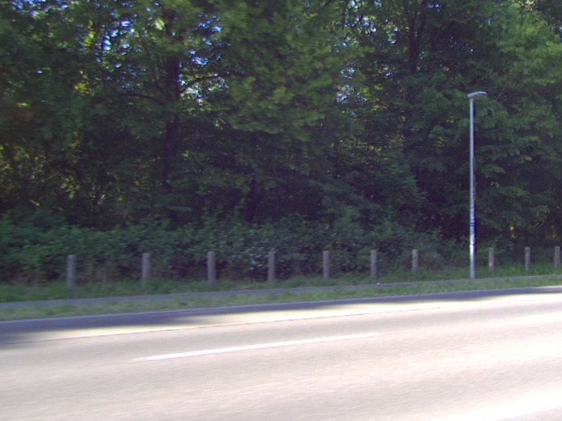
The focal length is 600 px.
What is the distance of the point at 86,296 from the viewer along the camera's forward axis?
39.9 feet

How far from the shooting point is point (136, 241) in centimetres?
1473

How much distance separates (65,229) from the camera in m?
14.9

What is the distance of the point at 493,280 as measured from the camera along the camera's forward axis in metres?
13.9

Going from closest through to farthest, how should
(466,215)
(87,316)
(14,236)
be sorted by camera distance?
1. (87,316)
2. (14,236)
3. (466,215)

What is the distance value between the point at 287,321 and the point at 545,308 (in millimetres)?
4386

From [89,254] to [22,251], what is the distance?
4.74 feet

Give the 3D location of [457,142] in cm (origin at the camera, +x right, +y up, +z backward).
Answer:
(657, 243, -2220)

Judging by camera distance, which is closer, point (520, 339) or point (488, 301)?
point (520, 339)

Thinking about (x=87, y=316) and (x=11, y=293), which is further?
(x=11, y=293)

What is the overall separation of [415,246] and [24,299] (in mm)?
11861

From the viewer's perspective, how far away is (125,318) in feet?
28.2

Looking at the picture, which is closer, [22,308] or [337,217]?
[22,308]

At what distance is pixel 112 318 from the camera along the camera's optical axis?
28.1 feet

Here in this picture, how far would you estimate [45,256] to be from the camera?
1402cm

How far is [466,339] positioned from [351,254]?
1022 centimetres

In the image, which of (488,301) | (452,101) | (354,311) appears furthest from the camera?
(452,101)

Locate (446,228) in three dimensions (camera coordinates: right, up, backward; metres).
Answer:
(6.29, -0.68, -22.58)

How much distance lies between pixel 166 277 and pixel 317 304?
205 inches

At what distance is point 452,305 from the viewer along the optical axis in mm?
9933

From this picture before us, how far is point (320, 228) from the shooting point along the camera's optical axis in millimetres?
17932

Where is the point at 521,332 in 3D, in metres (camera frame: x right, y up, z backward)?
(3.13, -1.53, -7.67)

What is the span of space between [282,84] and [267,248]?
13.2ft
